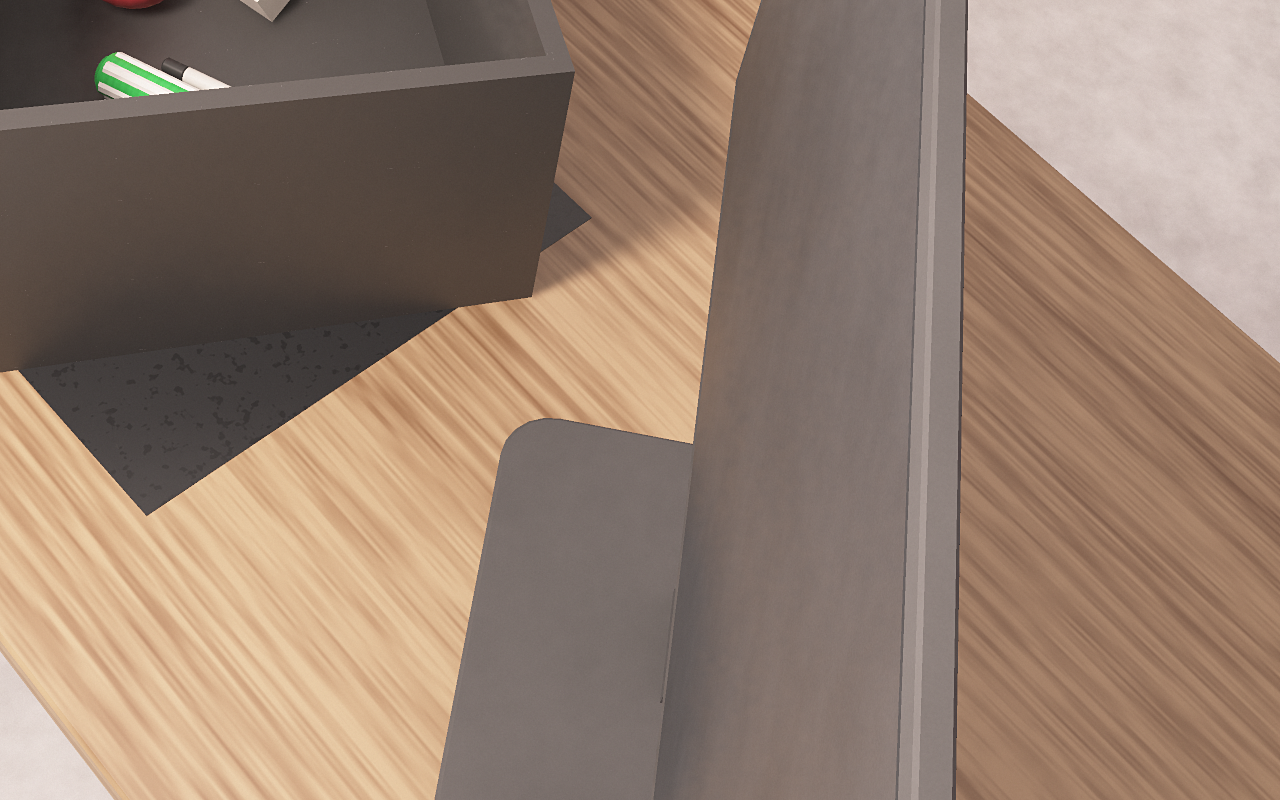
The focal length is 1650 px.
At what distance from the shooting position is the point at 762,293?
587 mm

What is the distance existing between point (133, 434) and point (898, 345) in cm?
50.9

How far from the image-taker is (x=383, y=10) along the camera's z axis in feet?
3.066

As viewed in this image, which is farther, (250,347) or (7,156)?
(250,347)

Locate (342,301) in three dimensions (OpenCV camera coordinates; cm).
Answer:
(-14.5, -4.8, 80.8)

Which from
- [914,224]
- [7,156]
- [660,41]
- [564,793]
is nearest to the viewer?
[914,224]

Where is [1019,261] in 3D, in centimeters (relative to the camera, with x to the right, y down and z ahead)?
(21.1, -7.7, 92.0)

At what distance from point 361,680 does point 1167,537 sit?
1.344ft

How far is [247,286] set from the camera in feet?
2.546

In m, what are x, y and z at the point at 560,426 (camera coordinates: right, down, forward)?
(-0.039, 0.013, 0.804)

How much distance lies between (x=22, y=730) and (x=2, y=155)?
933mm

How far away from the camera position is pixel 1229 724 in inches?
31.13

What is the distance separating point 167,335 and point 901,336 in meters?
0.518

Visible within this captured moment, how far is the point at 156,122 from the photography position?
66.5cm

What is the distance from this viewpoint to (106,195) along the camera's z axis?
69.4 centimetres

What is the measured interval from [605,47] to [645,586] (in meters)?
0.345

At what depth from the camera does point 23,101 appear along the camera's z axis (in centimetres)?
86.0

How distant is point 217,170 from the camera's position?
0.700 m

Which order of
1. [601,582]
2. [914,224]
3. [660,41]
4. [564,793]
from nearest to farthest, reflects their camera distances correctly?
[914,224] → [564,793] → [601,582] → [660,41]

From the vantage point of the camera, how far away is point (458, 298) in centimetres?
83.5

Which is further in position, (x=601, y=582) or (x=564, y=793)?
(x=601, y=582)

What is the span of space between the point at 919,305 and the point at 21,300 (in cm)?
51.3
